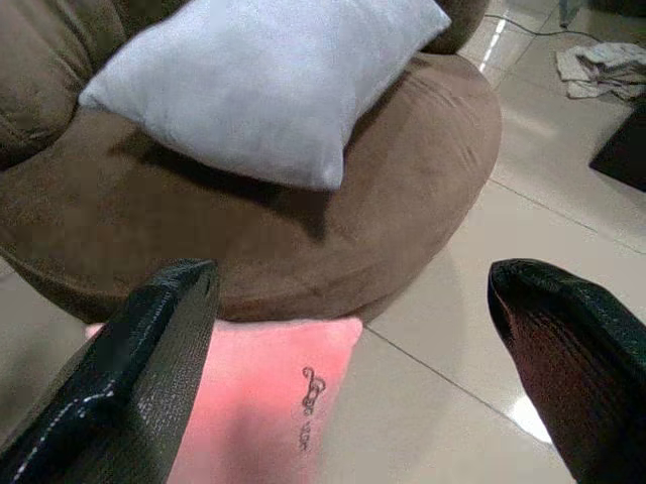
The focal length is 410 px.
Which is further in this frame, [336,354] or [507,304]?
[336,354]

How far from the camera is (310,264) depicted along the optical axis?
45.7 cm

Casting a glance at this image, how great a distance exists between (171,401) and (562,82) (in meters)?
1.59

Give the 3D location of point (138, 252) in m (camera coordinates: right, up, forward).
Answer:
(-0.196, -0.014, 0.437)

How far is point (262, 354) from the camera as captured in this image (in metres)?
0.44

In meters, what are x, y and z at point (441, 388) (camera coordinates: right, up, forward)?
(0.217, -0.270, 0.734)

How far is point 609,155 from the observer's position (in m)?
1.06

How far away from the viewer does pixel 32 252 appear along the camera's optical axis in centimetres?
45.2

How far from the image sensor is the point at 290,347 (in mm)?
442

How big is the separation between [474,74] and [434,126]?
0.704ft

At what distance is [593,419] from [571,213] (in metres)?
1.09

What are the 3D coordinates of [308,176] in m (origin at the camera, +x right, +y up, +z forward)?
(-0.011, 0.054, 0.350)

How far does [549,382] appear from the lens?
3.13 inches

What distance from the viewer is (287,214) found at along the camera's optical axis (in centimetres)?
45.6

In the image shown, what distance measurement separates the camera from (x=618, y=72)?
4.189 ft

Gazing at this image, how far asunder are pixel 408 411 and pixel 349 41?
0.59 meters

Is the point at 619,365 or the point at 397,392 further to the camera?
the point at 397,392

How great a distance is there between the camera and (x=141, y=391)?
0.06 m

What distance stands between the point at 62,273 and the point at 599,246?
1.06 metres

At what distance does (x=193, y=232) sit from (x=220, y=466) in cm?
26.1

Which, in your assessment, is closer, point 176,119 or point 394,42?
point 176,119

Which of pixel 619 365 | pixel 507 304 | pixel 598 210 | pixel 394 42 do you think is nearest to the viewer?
pixel 619 365

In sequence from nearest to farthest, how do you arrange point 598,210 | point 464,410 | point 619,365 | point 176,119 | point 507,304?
point 619,365, point 507,304, point 176,119, point 464,410, point 598,210
